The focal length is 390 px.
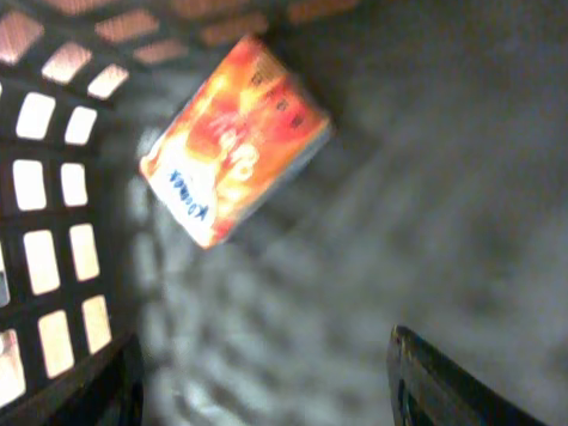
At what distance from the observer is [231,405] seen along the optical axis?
0.637 feet

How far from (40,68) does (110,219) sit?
0.076 metres

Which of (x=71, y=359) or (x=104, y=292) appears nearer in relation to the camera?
(x=71, y=359)

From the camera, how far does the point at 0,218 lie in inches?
5.56

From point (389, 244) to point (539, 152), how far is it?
0.069 m

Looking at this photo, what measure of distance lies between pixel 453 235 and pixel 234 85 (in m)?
0.109

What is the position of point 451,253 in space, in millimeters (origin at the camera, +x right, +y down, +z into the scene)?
(70, 17, 167)

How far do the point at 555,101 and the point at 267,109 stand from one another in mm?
112

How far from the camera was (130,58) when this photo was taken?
15.8cm

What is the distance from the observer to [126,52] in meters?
0.154

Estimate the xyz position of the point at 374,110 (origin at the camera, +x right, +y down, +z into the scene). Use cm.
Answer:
(3.9, -4.4, 16.9)

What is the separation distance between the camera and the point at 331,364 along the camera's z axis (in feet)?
0.595

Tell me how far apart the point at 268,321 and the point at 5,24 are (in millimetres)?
154

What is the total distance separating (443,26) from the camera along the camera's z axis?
15.9 centimetres

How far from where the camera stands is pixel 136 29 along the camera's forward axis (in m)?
0.141

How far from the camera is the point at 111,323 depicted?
0.613 ft

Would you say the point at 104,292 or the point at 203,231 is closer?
the point at 203,231

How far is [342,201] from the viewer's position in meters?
0.174

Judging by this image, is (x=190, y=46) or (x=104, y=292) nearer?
(x=190, y=46)

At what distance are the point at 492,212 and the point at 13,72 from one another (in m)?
0.191

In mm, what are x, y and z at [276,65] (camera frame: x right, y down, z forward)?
(-3, -58, 151)
